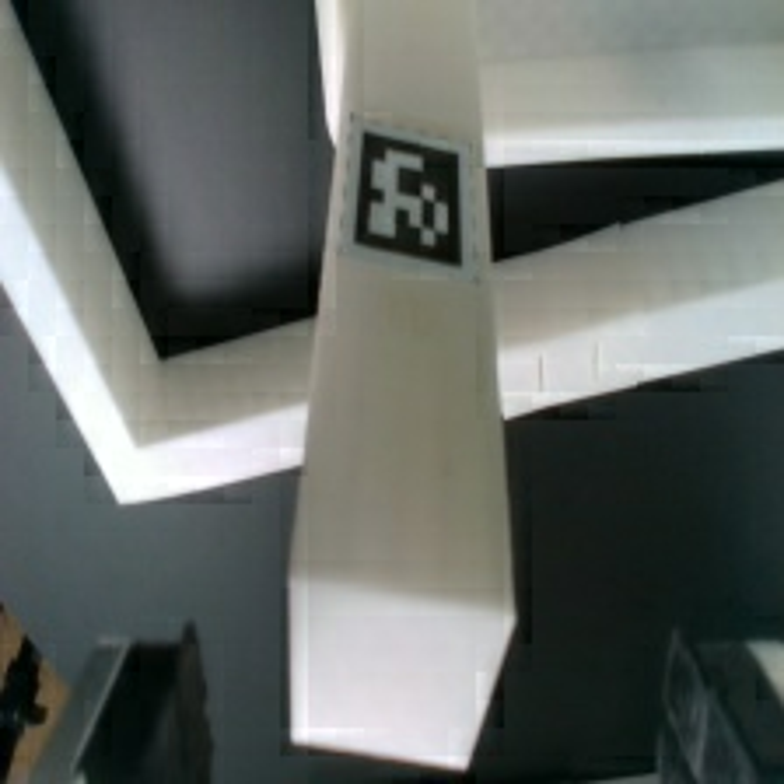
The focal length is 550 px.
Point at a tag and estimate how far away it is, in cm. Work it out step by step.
Position in the image: (414, 194)
Edge pixels: (349, 191), (472, 198)
Apparent size = sqrt((472 - 349)^2 + (198 - 191)^2) = 123 px
True size: about 2.4 cm
Distance = focal length * true size / apparent size = 550 * 2.4 / 123 = 10.7 cm
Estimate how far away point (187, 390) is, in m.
0.243
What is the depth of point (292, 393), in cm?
22.8
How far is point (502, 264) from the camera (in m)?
0.228
